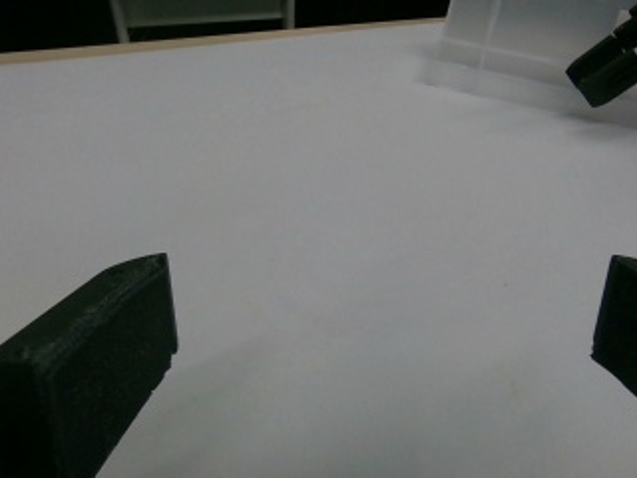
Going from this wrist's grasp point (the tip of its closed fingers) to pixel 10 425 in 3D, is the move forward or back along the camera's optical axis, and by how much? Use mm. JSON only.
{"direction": "back", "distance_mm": 55}

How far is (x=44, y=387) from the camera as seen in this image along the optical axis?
56 mm

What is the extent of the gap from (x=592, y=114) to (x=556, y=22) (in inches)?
4.34

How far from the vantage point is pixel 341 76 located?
1.287 ft

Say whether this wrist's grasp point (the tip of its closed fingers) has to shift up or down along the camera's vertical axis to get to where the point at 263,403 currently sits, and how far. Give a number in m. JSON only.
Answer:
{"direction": "down", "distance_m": 0.049}

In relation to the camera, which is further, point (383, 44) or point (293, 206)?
point (383, 44)

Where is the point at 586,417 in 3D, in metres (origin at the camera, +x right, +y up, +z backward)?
(0.093, -0.062, -0.144)

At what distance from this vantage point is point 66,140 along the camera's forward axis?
27.9cm

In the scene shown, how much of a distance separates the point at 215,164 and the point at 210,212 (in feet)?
0.16

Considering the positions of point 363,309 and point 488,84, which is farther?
point 488,84

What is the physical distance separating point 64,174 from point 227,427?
0.607ft

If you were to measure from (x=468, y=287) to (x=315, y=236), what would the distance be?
0.08m

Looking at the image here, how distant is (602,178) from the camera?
0.894ft

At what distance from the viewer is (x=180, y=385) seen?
150 mm

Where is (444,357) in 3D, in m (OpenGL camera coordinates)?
(0.048, -0.045, -0.162)

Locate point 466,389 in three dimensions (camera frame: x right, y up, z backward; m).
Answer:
(0.053, -0.054, -0.151)

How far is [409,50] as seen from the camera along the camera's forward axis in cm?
46.7

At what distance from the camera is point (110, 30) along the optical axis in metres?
1.49

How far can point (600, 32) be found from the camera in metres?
0.39

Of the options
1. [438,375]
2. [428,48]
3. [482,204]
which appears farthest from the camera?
[428,48]

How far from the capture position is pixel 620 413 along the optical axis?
0.14 metres

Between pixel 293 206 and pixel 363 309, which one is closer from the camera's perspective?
pixel 363 309

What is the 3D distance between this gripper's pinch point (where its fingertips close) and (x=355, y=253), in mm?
94

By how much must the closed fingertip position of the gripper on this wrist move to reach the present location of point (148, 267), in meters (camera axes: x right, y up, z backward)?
(-0.049, 0.001, 0.030)

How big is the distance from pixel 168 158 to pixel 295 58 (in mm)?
214

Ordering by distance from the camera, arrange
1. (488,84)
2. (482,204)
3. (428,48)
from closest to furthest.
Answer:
(482,204)
(488,84)
(428,48)

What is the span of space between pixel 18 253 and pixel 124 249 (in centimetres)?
4.4
